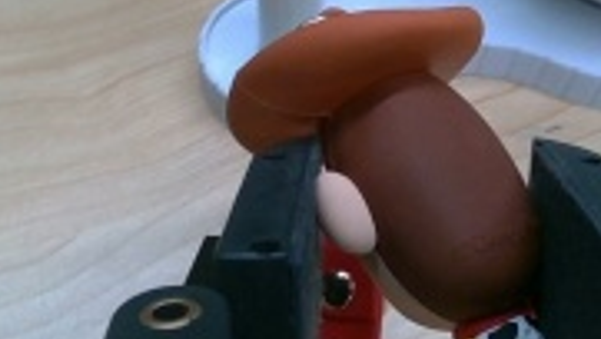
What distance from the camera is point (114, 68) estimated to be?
24.5cm

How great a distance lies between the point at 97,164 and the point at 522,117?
13.8 centimetres

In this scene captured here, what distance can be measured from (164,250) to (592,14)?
0.166 meters

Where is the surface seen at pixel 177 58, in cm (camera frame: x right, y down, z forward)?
(-4.1, -3.8, 24.8)

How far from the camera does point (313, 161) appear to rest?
0.354 feet

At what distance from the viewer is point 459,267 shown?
0.298 ft

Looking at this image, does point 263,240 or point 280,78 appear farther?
point 280,78

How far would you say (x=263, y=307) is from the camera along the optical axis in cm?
7.5

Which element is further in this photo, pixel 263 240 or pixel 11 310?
pixel 11 310

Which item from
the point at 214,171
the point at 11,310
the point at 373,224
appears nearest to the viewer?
the point at 373,224

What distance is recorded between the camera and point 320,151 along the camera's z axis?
116 millimetres

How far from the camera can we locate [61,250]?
0.687ft

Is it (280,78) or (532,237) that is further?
(280,78)

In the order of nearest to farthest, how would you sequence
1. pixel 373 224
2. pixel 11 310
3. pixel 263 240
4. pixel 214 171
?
pixel 263 240
pixel 373 224
pixel 11 310
pixel 214 171

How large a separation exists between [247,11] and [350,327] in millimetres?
148

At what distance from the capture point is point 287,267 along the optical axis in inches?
2.93

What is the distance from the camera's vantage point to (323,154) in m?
0.120

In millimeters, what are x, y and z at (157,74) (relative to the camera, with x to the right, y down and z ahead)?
(-47, -32, 244)

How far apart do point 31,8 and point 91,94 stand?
1.79 inches

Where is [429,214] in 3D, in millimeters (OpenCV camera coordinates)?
(17, 6, 94)

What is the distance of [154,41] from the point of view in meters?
0.251

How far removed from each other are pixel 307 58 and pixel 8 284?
0.440ft

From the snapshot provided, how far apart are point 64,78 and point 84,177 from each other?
0.040 metres
